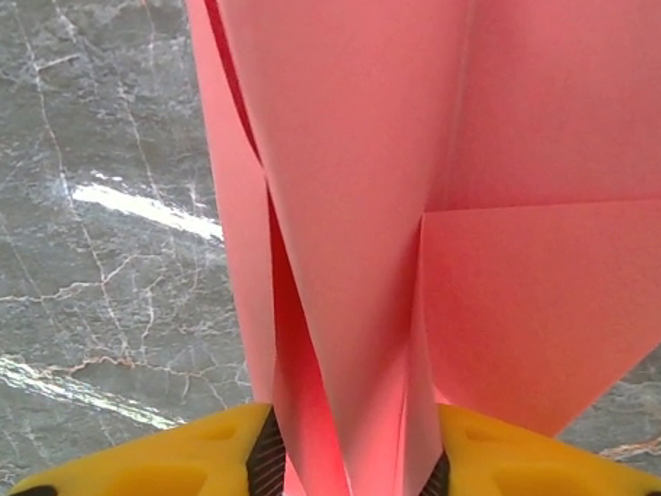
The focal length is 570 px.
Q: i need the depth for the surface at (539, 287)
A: 9.3 centimeters.
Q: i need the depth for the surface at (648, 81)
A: 8.0 centimeters.
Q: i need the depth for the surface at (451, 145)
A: 8.9 centimeters.
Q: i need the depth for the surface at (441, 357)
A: 10.2 centimeters.
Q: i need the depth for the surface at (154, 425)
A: 13.5 centimeters.
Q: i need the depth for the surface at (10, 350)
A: 13.4 centimeters.
